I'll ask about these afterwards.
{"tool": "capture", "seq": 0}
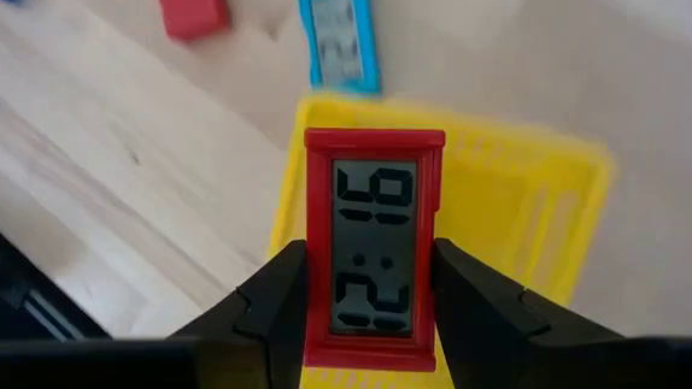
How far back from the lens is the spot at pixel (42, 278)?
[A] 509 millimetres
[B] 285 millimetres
[B]
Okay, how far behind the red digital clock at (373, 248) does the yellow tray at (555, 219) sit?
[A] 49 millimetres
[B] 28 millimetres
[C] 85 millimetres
[C]
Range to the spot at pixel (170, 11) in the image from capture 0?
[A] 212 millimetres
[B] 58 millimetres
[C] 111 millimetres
[A]
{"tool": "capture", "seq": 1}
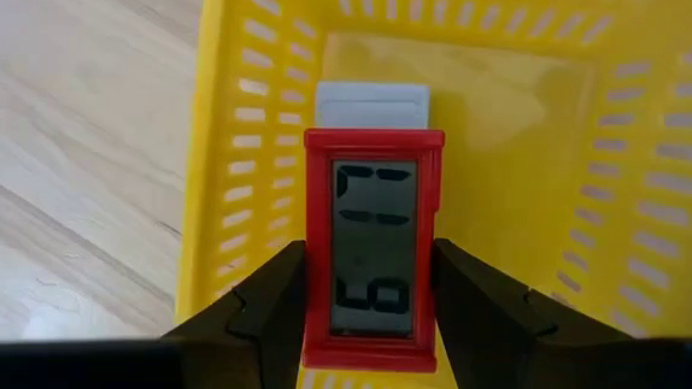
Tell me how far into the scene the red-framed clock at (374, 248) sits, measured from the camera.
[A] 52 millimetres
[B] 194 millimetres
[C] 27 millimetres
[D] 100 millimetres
[D]
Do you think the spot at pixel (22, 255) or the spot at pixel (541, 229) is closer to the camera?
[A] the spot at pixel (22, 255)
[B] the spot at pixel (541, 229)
[B]
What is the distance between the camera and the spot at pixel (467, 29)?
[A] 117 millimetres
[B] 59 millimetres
[A]
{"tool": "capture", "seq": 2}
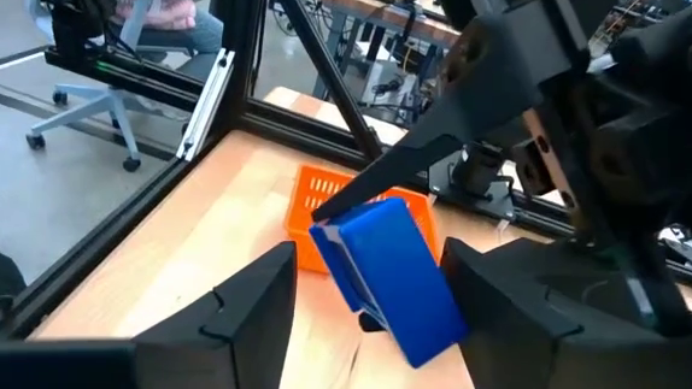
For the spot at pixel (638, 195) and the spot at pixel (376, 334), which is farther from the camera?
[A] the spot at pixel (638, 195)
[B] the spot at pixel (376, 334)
[B]
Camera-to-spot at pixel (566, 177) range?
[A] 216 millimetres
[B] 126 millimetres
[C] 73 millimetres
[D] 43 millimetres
[B]
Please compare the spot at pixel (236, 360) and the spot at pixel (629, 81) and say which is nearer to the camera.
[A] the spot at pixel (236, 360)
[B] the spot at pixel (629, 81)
[A]
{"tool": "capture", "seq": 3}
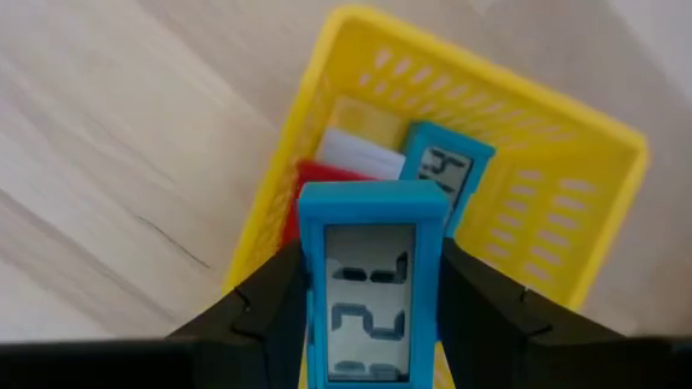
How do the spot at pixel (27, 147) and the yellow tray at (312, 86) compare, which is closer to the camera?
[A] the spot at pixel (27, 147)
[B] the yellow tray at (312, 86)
[B]
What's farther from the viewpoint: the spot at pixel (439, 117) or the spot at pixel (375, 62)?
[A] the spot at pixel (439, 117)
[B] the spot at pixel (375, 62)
[A]
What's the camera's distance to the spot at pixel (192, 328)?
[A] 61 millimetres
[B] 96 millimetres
[A]
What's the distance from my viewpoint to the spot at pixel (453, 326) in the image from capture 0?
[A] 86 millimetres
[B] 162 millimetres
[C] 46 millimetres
[A]
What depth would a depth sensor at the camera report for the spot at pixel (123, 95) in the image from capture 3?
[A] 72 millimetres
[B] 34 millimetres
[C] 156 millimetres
[C]
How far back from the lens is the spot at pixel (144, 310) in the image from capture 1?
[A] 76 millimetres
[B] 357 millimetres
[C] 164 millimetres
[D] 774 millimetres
[C]
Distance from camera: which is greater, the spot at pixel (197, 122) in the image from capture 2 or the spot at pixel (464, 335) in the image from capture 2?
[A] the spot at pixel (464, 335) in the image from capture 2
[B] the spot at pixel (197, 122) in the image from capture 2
[B]
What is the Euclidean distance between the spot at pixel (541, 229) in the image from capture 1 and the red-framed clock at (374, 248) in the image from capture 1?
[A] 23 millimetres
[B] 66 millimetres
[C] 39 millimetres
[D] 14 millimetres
[B]
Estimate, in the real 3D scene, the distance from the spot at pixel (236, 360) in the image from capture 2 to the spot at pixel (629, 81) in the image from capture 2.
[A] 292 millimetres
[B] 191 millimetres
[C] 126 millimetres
[C]
